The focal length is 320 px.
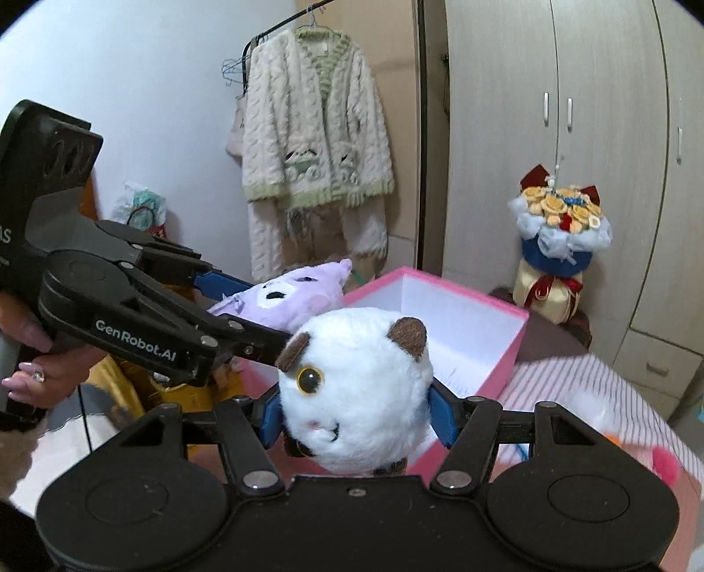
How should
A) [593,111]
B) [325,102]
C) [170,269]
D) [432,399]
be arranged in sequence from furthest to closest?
[325,102], [593,111], [170,269], [432,399]

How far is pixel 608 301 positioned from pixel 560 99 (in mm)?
617

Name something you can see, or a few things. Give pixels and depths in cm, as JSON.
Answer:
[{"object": "pink box", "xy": [506, 357], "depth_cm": 33.1}, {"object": "white plush", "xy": [357, 387], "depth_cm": 10.3}]

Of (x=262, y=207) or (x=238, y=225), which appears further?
(x=238, y=225)

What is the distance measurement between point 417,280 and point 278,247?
2.430 feet

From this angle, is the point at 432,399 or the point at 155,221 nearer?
the point at 432,399

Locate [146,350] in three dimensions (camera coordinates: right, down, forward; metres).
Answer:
(-0.075, 0.014, 0.100)

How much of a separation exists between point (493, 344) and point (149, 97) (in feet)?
4.945

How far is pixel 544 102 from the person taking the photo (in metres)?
0.678

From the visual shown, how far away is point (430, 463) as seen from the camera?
0.228 metres

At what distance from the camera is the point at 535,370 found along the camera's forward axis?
0.428m

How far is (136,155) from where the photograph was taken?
1.043 meters

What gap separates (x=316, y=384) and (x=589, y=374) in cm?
50.6

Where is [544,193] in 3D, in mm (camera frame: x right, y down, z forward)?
(446, -280, 651)

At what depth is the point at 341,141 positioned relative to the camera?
3.359ft

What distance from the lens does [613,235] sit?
714mm

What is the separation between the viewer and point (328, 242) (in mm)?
1567

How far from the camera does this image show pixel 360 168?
1.131m
